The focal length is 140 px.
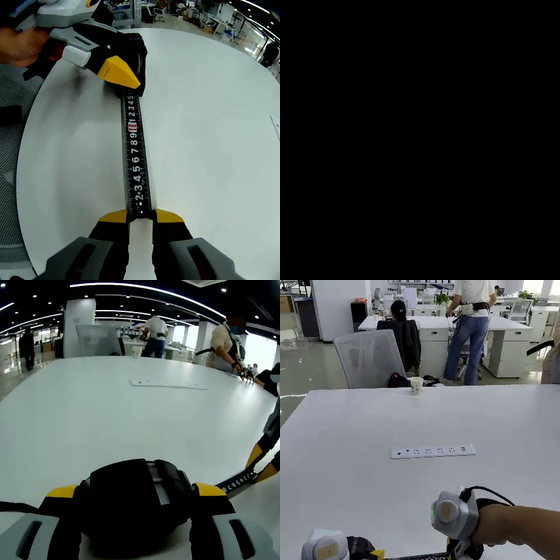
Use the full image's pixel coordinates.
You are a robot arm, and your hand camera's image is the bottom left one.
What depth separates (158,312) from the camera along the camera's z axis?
481.9 centimetres

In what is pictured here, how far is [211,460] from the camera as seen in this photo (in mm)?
204

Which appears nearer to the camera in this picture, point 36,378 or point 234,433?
point 234,433

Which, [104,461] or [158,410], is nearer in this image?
[104,461]

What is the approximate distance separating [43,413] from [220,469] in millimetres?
397

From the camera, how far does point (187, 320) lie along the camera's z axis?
193.61 inches

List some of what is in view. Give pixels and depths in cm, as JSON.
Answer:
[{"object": "white table", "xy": [84, 413], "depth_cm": 29.0}]

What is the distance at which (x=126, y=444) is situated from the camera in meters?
0.23

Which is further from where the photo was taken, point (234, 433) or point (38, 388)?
point (38, 388)

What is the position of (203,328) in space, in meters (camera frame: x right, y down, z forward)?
(2.670, -3.872, 4.374)

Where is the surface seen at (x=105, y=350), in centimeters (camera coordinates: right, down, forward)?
(-33.5, -67.5, 118.9)

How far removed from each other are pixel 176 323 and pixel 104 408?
716.9 cm

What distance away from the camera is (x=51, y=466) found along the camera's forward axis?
6.66 inches

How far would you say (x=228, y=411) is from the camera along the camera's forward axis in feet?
1.18

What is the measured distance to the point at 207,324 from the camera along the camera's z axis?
4156 mm

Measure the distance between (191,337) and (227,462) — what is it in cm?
670.9

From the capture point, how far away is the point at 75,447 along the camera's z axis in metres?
0.21

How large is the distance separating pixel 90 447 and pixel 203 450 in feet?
0.63
